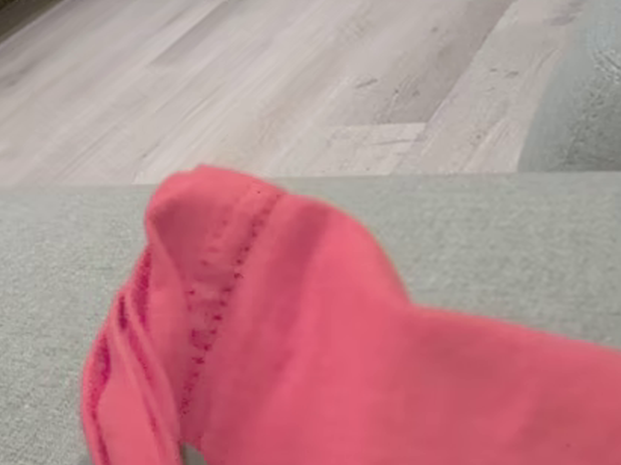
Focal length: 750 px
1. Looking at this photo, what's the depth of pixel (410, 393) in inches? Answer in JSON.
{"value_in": 4.7}
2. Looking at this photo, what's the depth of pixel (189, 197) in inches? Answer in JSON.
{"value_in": 4.6}
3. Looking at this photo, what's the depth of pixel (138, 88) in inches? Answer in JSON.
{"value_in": 63.8}
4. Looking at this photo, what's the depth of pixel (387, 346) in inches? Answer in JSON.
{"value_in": 4.7}
